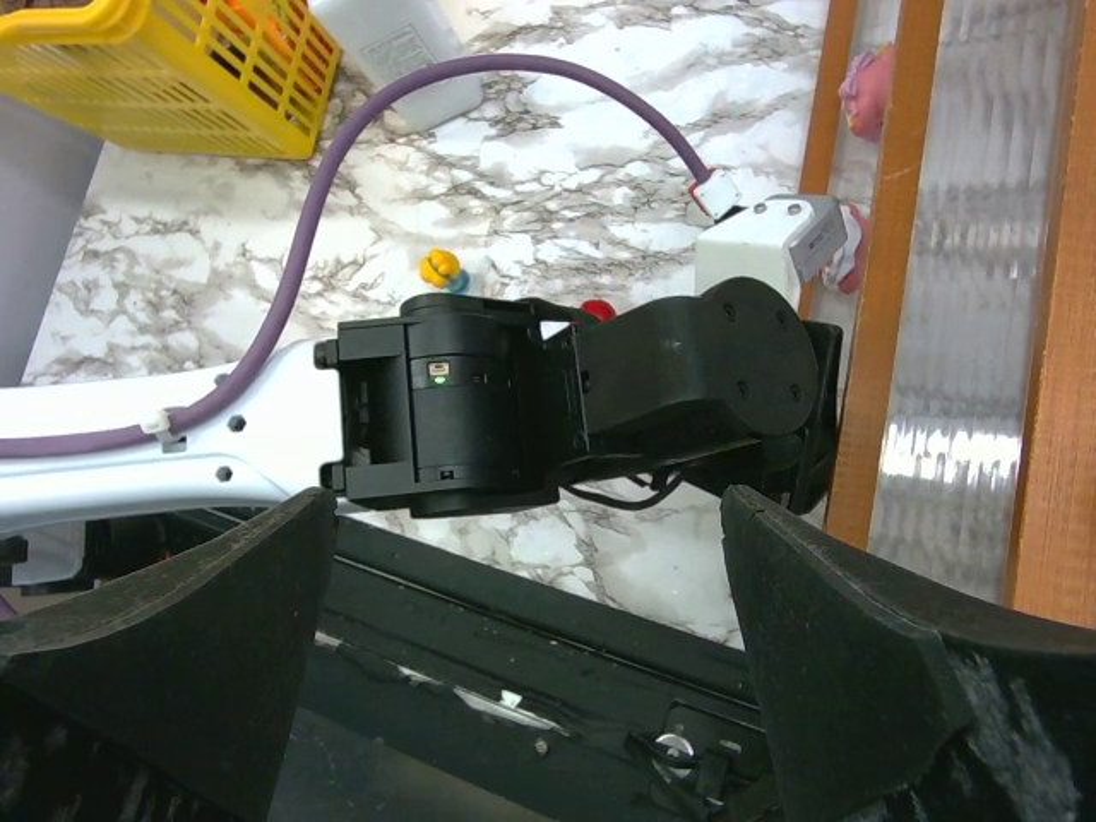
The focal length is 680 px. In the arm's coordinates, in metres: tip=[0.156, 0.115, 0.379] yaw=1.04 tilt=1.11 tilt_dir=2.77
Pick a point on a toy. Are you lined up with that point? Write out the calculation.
Toy: pixel (865, 89)
Spot straight below the gripper: (694, 540)
Gap right in the picture ≈ 0.136 m
Gap up in the picture ≈ 0.288 m
Picture right, in the arm's axes = (cos(yaw), sin(yaw)) = (cos(1.04), sin(1.04)) = (0.506, 0.862)
Picture up, in the arm's axes = (-sin(yaw), cos(yaw)) = (-0.862, 0.506)
Move = gap right × picture right + gap up × picture up = 0.136 × (0.506, 0.862) + 0.288 × (-0.862, 0.506) = (-0.179, 0.263) m
Goal = tip + move = (0.156, 0.115) + (-0.179, 0.263) = (-0.023, 0.378) m
Length of the move = √((-0.179)² + 0.263²) = 0.318 m
Lined up (within 0.02 m)? 0.318 ≥ 0.02, so no
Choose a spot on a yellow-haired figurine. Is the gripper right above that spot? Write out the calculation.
Yellow-haired figurine: pixel (439, 266)
Spot straight below the gripper: (694, 540)
Gap right in the picture ≈ -0.184 m
Gap up in the picture ≈ 0.219 m
Picture right, in the arm's axes = (cos(yaw), sin(yaw)) = (cos(1.04), sin(1.04)) = (0.506, 0.862)
Picture up, in the arm's axes = (-sin(yaw), cos(yaw)) = (-0.862, 0.506)
Move = gap right × picture right + gap up × picture up = -0.184 × (0.506, 0.862) + 0.219 × (-0.862, 0.506) = (-0.282, -0.048) m
Goal = tip + move = (0.156, 0.115) + (-0.282, -0.048) = (-0.126, 0.067) m
Length of the move = √((-0.282)² + (-0.048)²) = 0.286 m
Lined up (within 0.02 m)? 0.286 ≥ 0.02, so no
